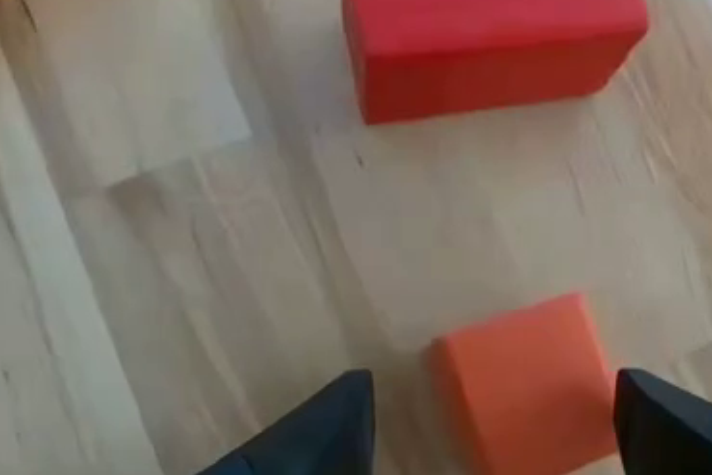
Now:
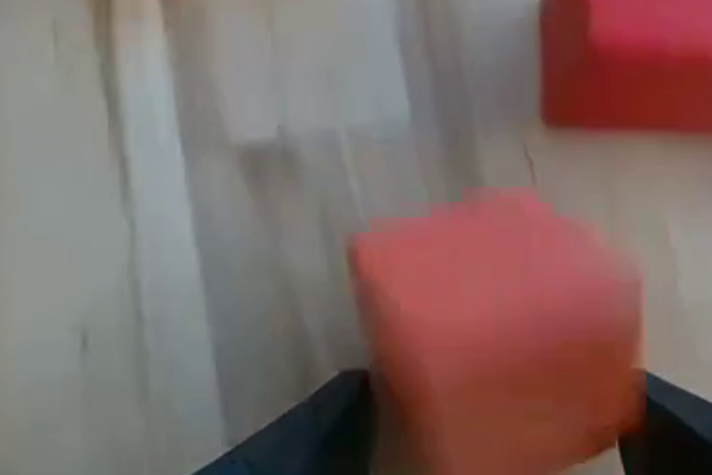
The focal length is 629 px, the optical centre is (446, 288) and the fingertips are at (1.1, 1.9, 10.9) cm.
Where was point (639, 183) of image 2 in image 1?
[455, 159]
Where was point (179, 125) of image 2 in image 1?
[52, 182]
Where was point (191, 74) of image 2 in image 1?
[54, 136]
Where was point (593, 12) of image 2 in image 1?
[365, 27]
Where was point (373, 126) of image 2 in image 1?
[221, 150]
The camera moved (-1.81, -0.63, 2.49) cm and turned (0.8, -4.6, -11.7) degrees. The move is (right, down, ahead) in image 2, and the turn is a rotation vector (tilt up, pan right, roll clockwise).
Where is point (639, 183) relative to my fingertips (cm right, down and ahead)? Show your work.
Match in image 1: (455, 159)
Lens distortion: small
Without the rotation = (455, 159) rotated by (-0.8, 4.6, 11.7) degrees = (530, 177)
Parallax in x = 530 − 639 = -109 px
Pixels from centre = 530 − 446 = 84 px
Depth = (focal length × move right − pixels from centre × move ahead) / parallax = (629 × (-1.81) − 84 × 2.49) / (-109) = (-1138.49 − 209.16) / (-109) = -1347.65 / (-109) = 12.4 cm
Right of the camera = (x − centre x) × depth / focal length = (639 − 446) × 12.4 / 629 = 3.8 cm
Down from the camera = (y − centre y) × depth / focal length = (183 − 288) × 12.4 / 629 = -2.1 cm
From the fingertips = (right, down, depth) − fingertips = (3.8, -2.1, 12.4) − (1.1, 1.9, 10.9) = (2.7, -4.0, 1.5) cm
Is that point where the fingertips would close? no
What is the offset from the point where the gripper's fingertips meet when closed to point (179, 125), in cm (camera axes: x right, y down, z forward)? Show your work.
Match in image 1: (52, 182)
Lens distortion: small, but the parallax is too slight for a reliable depth
Estimated depth ≈ 11.8 cm
Right of the camera = (x − centre x) × depth / focal length = (179 − 446) × 11.8 / 629 = -5.0 cm
Down from the camera = (y − centre y) × depth / focal length = (125 − 288) × 11.8 / 629 = -3.1 cm
From the fingertips = (right, down, depth) − fingertips = (-5.0, -3.1, 11.8) − (1.1, 1.9, 10.9) = (-6.1, -5.0, 0.9) cm
Is that point where the fingertips would close? no
